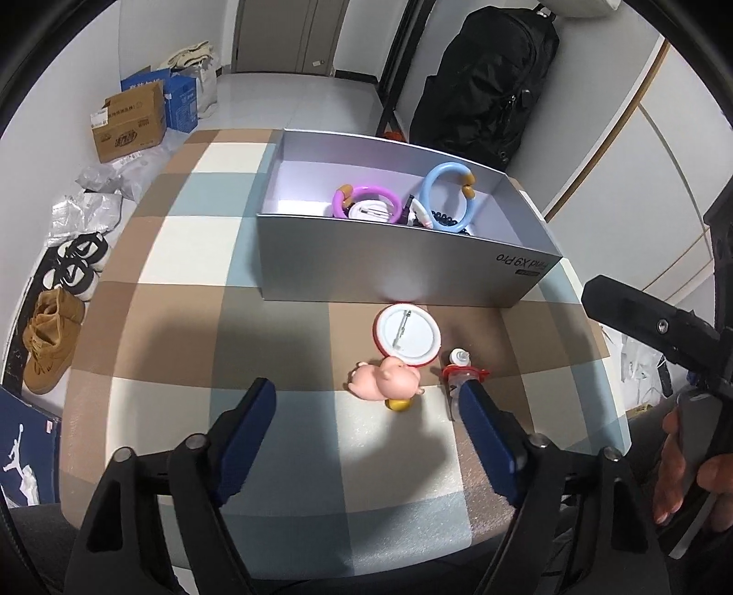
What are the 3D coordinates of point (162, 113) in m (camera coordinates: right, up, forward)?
(-0.728, 0.713, 0.619)

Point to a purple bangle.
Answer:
(367, 195)

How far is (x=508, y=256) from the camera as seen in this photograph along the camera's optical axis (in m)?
0.146

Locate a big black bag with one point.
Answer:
(486, 78)

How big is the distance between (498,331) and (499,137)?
0.427 m

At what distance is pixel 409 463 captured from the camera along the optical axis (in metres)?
0.127

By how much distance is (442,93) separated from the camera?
1.413 feet

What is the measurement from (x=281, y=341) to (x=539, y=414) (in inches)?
6.85

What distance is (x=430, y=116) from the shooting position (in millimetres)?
478

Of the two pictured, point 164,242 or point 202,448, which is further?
point 164,242

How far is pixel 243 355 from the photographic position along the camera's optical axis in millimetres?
136

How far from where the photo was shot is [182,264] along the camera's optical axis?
15.3 centimetres

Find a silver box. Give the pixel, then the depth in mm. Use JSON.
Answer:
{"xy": [403, 261], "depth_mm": 142}

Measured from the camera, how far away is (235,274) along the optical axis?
0.525ft

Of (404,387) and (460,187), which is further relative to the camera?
(460,187)

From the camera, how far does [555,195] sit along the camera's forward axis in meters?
0.378

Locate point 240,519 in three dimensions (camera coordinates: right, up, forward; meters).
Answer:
(-0.057, -0.095, 0.093)

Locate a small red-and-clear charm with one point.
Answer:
[458, 371]

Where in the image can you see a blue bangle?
(447, 192)

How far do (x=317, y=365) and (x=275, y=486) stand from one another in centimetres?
6.6

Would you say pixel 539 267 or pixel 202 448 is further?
pixel 539 267

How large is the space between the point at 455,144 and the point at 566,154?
8.50 inches
